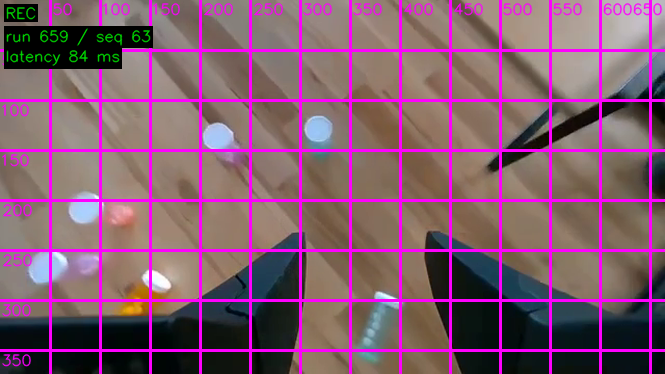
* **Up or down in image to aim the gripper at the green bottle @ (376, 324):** Down
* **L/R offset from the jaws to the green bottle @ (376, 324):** 27 mm to the right
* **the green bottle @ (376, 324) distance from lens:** 350 mm
